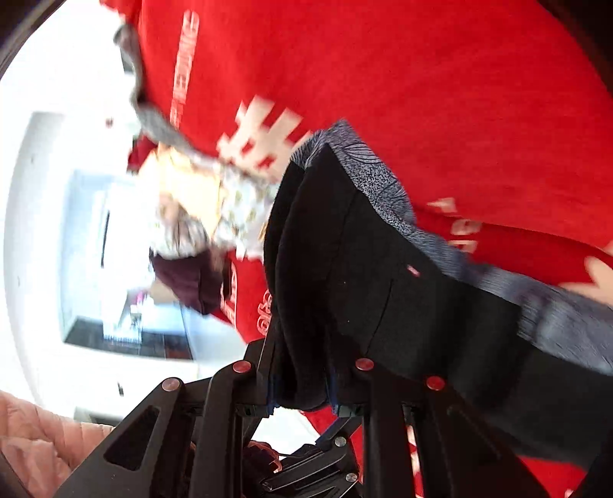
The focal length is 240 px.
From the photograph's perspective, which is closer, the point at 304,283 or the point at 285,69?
the point at 304,283

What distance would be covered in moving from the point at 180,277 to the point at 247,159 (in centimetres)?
53.4

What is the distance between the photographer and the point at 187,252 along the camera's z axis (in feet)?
2.275

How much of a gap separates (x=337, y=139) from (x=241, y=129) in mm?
325

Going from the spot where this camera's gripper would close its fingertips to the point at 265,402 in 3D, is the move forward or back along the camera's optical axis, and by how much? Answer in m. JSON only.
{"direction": "back", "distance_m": 0.066}

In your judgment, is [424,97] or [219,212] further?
[219,212]

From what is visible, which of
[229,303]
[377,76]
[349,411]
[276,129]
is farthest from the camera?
[229,303]

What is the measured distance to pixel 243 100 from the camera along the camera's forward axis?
29.5 cm

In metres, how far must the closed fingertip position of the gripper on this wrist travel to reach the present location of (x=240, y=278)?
0.667

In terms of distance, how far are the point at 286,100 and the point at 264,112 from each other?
2.27 inches

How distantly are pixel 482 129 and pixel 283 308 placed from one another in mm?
199

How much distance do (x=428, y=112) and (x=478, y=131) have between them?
46 mm

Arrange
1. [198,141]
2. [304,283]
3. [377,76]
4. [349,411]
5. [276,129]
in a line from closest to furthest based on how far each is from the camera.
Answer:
1. [349,411]
2. [304,283]
3. [377,76]
4. [276,129]
5. [198,141]

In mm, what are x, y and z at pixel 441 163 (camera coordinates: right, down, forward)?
(139, -97, 191)

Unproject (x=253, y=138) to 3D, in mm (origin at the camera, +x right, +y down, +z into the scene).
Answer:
(-89, -224, 385)

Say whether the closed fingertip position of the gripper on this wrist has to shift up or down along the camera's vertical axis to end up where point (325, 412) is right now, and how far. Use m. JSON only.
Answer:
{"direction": "down", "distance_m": 0.240}

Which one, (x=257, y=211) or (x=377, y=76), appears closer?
(x=377, y=76)

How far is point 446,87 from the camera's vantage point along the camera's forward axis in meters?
0.117

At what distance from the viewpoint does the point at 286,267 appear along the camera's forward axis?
112 mm

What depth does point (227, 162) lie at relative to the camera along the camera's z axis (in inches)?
20.70

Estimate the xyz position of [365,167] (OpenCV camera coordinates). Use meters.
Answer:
(0.039, -0.058, 0.134)

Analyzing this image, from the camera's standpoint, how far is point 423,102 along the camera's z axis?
146 mm

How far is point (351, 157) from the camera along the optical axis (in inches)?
5.13

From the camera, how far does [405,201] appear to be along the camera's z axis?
0.142 meters

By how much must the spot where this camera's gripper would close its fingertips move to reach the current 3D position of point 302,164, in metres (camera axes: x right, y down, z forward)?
(-0.001, -0.093, 0.001)

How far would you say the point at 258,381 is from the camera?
72 mm

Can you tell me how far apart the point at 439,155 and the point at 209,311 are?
0.947 m
